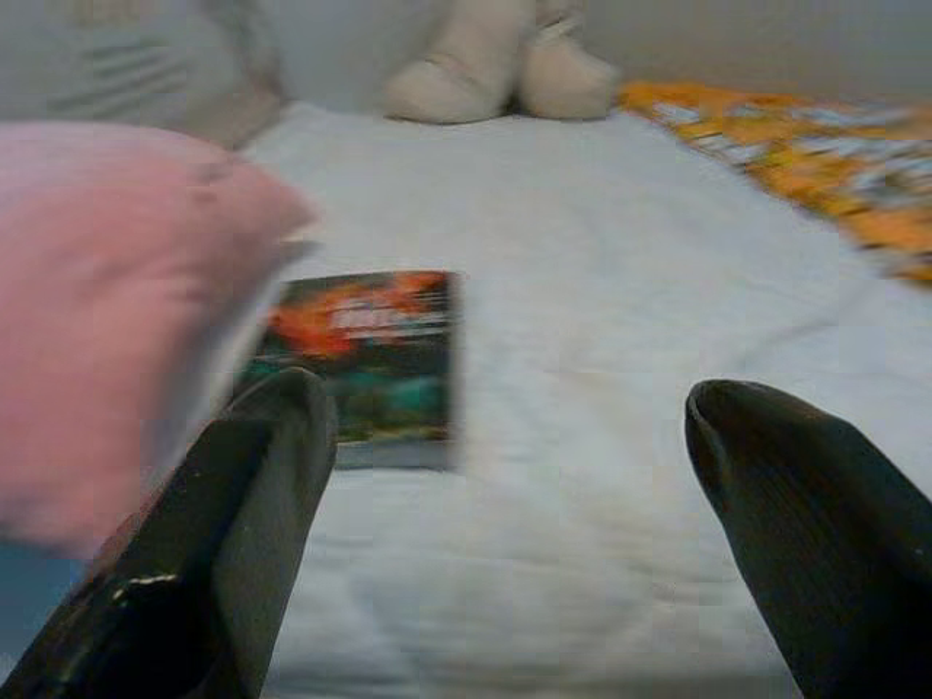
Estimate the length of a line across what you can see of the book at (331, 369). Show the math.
True size: about 13.6 cm
Edges: (246, 369), (453, 369)
Size in pixels = 453 - 246 = 207 px
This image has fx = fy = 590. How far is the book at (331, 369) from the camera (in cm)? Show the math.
Distance = focal length * true size / size in pixels = 590 * 13.6 / 207 = 38.8 cm
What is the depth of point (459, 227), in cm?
64.2
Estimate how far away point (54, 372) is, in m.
0.279
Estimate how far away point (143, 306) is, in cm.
32.8
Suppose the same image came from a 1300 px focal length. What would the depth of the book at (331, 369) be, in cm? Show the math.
Distance = focal length * true size / size in pixels = 1300 * 13.6 / 207 = 85.4 cm
